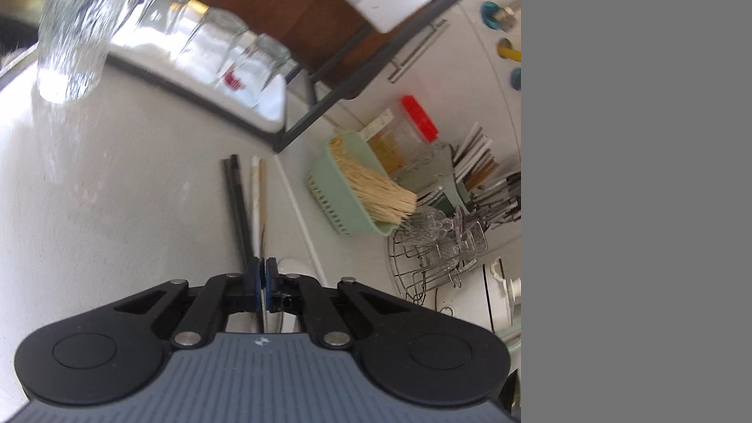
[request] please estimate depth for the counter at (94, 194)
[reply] 16.8 centimeters.
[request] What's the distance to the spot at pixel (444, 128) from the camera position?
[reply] 40.9 centimeters.
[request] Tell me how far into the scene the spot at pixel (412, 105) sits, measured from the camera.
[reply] 32.6 centimeters.
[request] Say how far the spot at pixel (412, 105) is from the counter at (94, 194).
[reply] 43.7 centimeters.
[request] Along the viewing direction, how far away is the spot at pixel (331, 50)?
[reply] 27.5 centimeters.
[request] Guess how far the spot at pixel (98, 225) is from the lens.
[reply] 16.2 centimeters.
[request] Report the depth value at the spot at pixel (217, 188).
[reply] 24.2 centimeters.
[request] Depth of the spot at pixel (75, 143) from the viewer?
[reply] 17.0 centimeters.
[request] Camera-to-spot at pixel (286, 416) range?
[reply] 3.6 centimeters.
